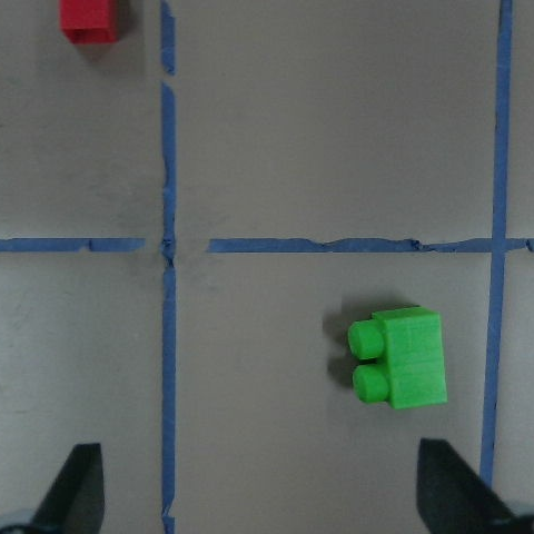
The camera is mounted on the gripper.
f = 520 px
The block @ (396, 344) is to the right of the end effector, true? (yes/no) yes
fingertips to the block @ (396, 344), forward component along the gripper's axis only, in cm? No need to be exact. 19 centimetres
